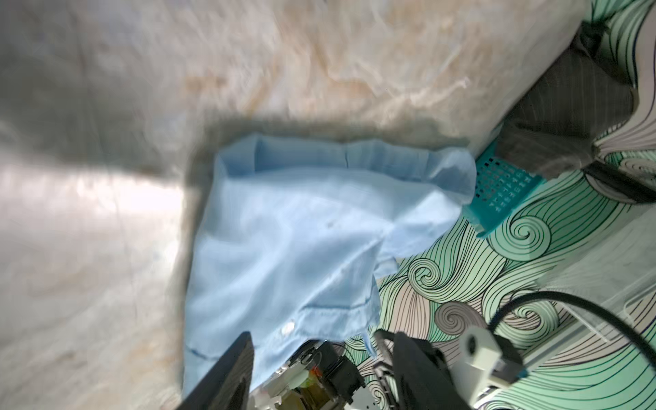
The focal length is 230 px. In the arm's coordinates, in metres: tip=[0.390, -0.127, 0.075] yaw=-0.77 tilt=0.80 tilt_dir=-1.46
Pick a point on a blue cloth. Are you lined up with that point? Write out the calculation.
Blue cloth: pixel (301, 231)
Spot straight below the gripper: (263, 255)
Offset right in the picture ≈ 0.022 m
Offset up in the picture ≈ 0.003 m
Picture right, in the arm's axes = (cos(yaw), sin(yaw)) = (cos(-0.77), sin(-0.77)) = (0.718, -0.696)
Picture up, in the arm's axes = (-sin(yaw), cos(yaw)) = (0.696, 0.718)
Move = offset right × picture right + offset up × picture up = 0.022 × (0.718, -0.696) + 0.003 × (0.696, 0.718) = (0.018, -0.013) m
New position = tip + move = (0.390, -0.127) + (0.018, -0.013) = (0.408, -0.140) m
Distance to move = √(0.018² + (-0.013)²) = 0.022 m
Lined up (within 0.02 m)? 0.022 ≥ 0.02, so no
